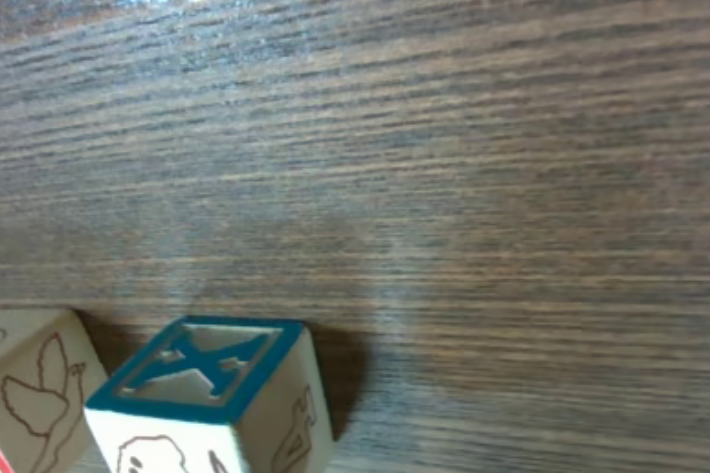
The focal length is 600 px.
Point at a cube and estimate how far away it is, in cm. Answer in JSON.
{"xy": [206, 415], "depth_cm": 8.9}
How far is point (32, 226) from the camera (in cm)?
12.0
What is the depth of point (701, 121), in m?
0.072
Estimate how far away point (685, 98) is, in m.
0.072
